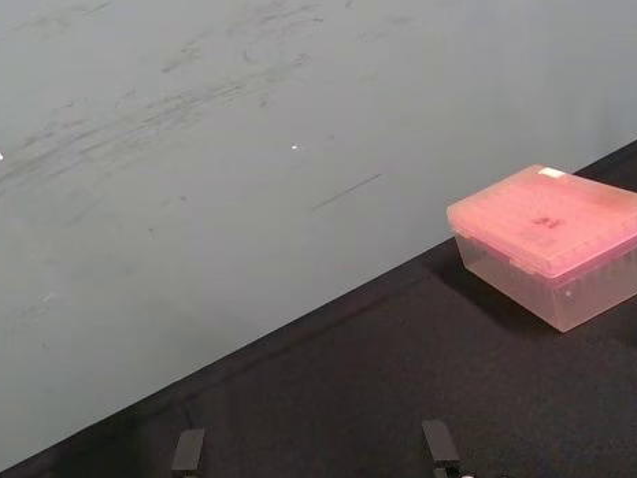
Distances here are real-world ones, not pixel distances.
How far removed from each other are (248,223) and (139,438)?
324mm

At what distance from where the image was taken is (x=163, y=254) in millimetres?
672

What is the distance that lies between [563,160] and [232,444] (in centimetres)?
64.7

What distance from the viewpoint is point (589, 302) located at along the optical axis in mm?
320

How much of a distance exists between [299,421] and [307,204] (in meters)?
0.381

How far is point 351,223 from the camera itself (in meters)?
0.731

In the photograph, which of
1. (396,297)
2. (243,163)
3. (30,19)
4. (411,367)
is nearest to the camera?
(411,367)

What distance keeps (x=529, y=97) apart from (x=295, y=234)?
1.211 ft

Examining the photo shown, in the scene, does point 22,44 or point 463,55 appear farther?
point 463,55

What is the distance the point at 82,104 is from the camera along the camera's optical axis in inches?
23.26

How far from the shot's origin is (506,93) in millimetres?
736

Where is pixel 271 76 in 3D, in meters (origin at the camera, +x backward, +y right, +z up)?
(-0.642, -0.055, 0.193)

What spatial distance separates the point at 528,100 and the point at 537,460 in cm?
59.7

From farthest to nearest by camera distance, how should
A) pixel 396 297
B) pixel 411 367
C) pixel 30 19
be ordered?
pixel 30 19 → pixel 396 297 → pixel 411 367

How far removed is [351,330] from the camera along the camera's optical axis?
42.3cm

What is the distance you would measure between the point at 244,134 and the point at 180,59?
0.369 feet

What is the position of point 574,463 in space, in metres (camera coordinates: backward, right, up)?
(-0.252, 0.117, -0.103)

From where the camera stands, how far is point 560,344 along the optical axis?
1.051 feet

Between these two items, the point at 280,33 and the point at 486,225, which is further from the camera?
the point at 280,33

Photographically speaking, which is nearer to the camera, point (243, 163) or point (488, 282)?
point (488, 282)

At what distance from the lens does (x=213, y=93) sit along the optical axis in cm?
62.9

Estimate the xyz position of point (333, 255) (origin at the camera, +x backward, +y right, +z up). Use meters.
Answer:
(-0.738, 0.020, -0.022)

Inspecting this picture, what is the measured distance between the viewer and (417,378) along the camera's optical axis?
350 mm
